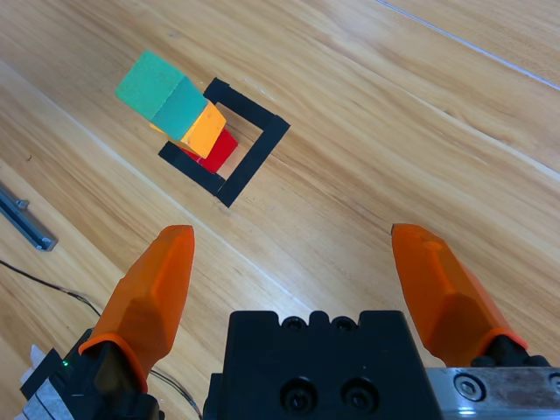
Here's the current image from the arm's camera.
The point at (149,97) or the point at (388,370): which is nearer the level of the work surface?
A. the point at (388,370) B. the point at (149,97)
B

